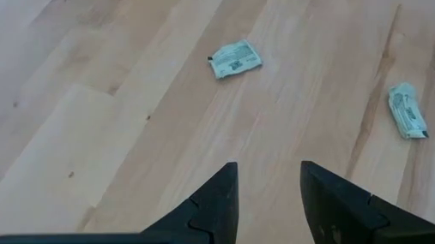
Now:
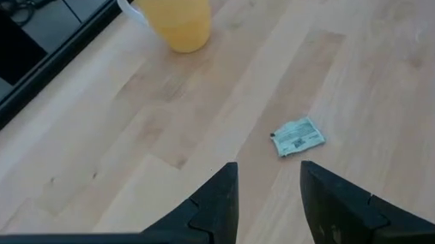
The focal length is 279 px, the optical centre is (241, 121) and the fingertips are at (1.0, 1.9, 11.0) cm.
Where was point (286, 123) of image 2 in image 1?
[225, 46]
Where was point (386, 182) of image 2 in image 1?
[316, 101]
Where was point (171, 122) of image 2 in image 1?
[101, 48]
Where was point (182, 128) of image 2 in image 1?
[113, 55]
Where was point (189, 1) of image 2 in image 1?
out of view
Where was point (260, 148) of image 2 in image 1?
[197, 72]
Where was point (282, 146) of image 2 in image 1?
[219, 69]
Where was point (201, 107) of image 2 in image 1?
[134, 32]
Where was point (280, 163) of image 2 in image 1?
[216, 86]
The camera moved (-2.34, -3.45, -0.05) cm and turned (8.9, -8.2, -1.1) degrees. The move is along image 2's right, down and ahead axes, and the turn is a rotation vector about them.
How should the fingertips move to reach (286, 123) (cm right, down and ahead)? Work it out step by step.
Match in image 1: (225, 46)
Lens distortion: small
With the camera's turn undone = (225, 46) rotated by (-8.9, 8.2, 1.1) degrees = (266, 91)
Disparity in y = 91 − 123 = -32 px
Pixels from centre = 91 − 121 = -30 px
Depth = (focal length × move down − pixels from centre × move ahead) ÷ disparity = (279 × (-3.45) − (-30) × (-0.05)) ÷ (-32) = (-962.55 − 1.5) ÷ (-32) = -964.05 ÷ (-32) = 30.1 cm
Right of the camera = (x − centre x) × depth ÷ focal length = (286 − 241) × 30.1 ÷ 279 = 4.9 cm
Down from the camera = (y − centre y) × depth ÷ focal length = (123 − 121) × 30.1 ÷ 279 = 0.2 cm
From the fingertips = (right, down, depth) − fingertips = (4.9, 0.2, 30.1) − (1.0, 1.9, 11.0) = (3.9, -1.7, 19.1) cm
Is that point where the fingertips would close? no
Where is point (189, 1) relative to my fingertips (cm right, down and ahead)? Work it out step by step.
Match in image 1: out of view, so can't triangulate
Depth ≈ 31.1 cm
Right of the camera ≈ -5.9 cm
Down from the camera ≈ -13.6 cm
From the fingertips = (right, down, depth) − fingertips = (-5.9, -13.6, 31.1) − (1.0, 1.9, 11.0) = (-6.9, -15.5, 20.1) cm
Is that point where the fingertips would close? no
